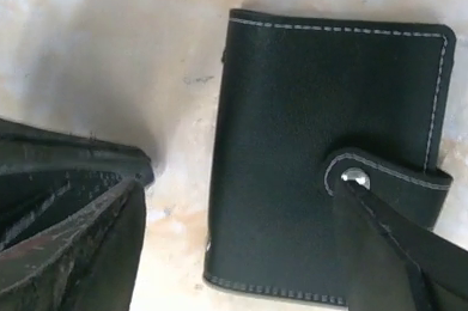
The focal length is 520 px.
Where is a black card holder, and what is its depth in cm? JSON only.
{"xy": [334, 90], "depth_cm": 17.1}
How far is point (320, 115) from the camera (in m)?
0.174
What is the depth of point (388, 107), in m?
0.168
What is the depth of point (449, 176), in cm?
17.7
